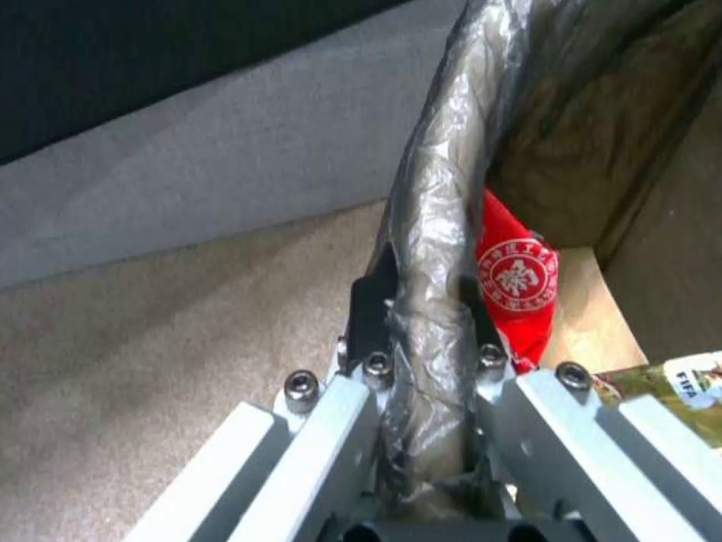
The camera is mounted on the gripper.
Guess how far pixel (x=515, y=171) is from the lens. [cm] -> Roughly 22.7 cm
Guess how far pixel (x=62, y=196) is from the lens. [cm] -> Roughly 32.8 cm
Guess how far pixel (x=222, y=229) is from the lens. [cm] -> Roughly 42.0 cm
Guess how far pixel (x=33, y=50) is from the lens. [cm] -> Roughly 20.8 cm
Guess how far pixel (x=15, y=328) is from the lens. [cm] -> Roughly 37.2 cm
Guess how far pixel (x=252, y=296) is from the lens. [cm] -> Roughly 40.3 cm
